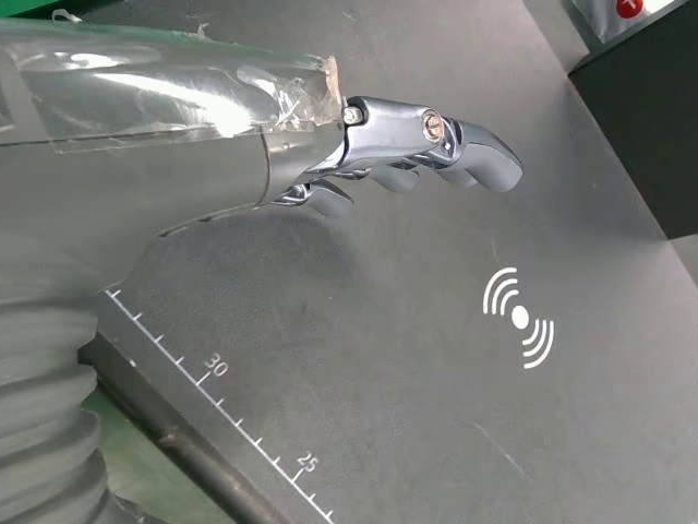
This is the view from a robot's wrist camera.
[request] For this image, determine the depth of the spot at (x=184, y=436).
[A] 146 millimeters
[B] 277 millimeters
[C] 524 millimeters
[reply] [A] 146 millimeters
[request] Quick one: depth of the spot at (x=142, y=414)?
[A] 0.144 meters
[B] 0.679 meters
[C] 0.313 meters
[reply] [A] 0.144 meters
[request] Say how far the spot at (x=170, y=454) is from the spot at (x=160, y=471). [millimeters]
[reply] 6 millimeters
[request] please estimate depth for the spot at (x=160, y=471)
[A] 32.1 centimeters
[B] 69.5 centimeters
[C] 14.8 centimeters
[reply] [C] 14.8 centimeters
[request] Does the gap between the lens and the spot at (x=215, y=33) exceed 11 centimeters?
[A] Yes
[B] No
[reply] [A] Yes
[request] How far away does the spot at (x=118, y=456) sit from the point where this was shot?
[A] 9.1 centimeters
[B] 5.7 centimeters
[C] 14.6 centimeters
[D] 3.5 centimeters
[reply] [C] 14.6 centimeters
